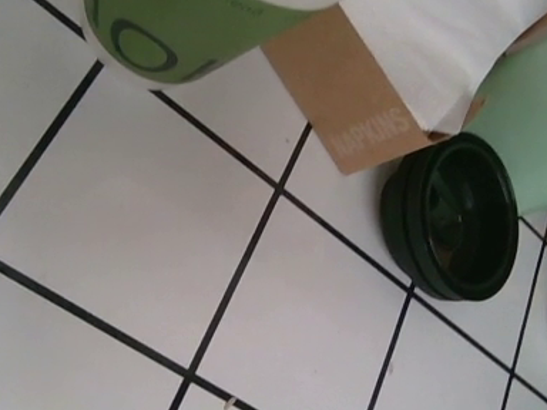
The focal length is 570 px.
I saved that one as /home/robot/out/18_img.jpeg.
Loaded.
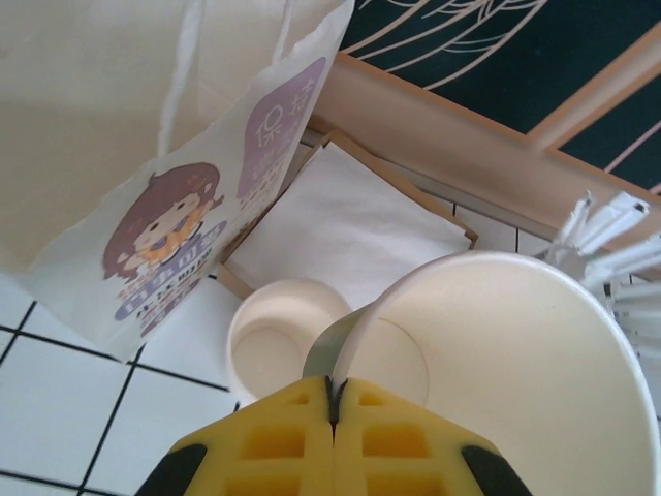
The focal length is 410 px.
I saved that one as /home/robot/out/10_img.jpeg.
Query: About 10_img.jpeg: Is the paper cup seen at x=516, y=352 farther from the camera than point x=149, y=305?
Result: No.
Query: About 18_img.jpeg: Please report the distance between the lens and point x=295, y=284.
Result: 272 millimetres.
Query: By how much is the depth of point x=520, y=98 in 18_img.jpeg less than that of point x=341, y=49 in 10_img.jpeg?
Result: 90 millimetres.
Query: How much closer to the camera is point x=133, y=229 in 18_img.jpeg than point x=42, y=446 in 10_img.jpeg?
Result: 94 millimetres.
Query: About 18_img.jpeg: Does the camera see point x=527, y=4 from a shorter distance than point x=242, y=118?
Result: No.
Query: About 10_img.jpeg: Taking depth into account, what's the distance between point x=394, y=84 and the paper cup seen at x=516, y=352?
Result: 381 millimetres.
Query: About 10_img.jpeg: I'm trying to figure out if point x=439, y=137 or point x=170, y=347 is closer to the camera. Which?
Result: Point x=170, y=347.
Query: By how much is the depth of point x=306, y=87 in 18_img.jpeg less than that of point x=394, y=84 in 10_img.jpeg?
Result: 165 millimetres.
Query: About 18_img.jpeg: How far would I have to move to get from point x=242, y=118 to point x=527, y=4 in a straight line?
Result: 197 millimetres.
